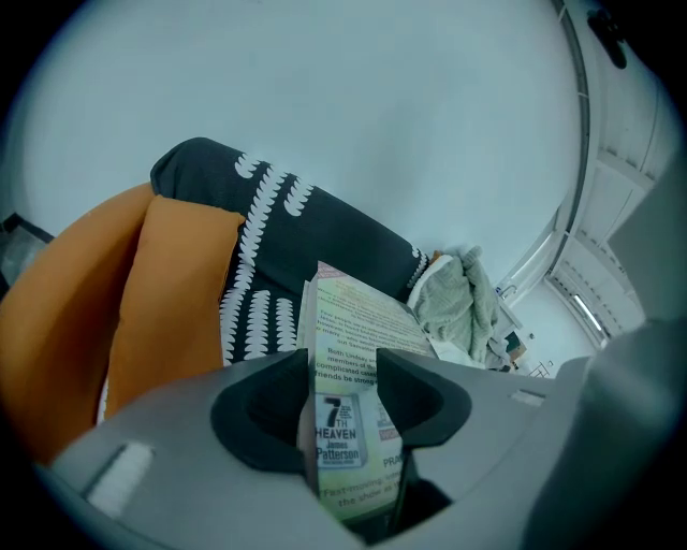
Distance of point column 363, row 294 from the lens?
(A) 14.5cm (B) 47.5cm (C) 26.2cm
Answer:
(A) 14.5cm
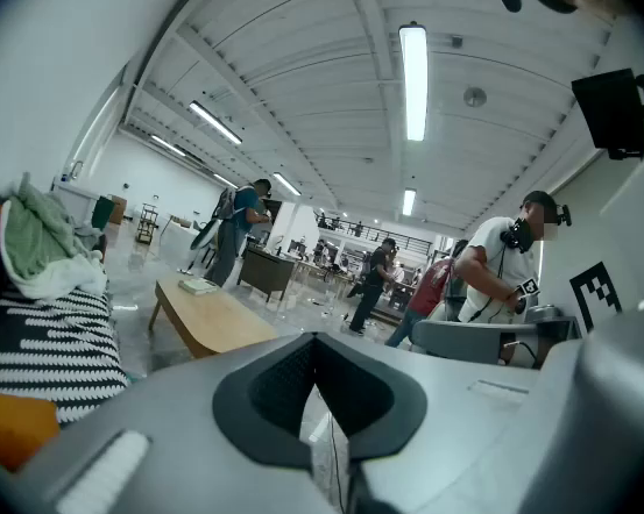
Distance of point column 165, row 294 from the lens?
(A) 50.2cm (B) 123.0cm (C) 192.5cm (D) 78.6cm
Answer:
(D) 78.6cm
